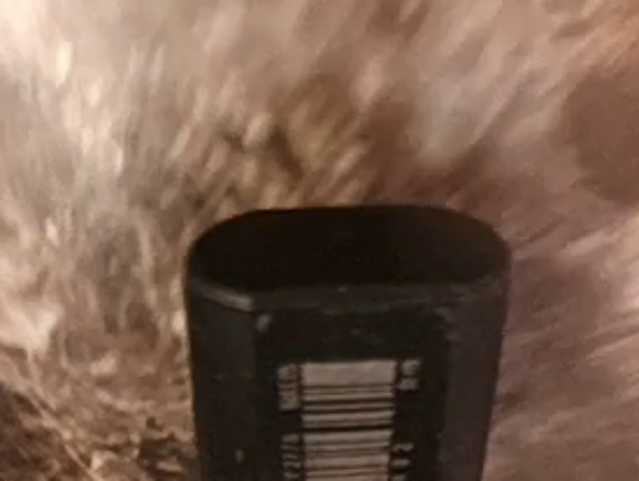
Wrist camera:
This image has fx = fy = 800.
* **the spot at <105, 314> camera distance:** 8.5 cm.
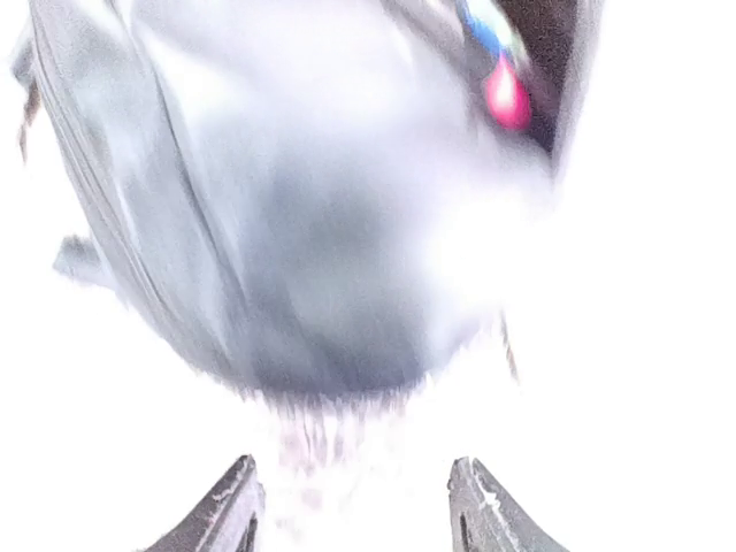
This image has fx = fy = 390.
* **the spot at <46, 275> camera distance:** 15.0 cm.
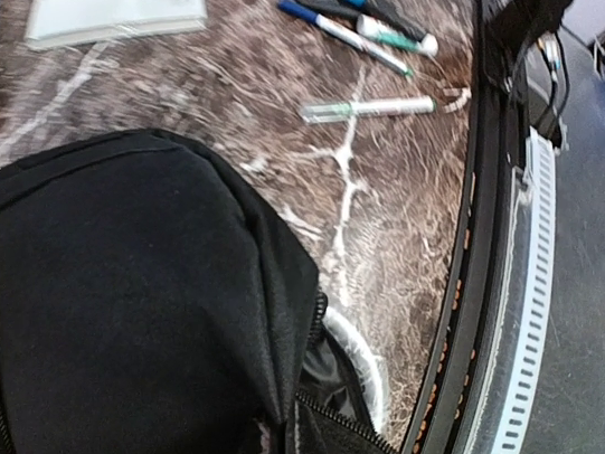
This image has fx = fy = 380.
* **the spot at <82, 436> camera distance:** 13.0 cm.
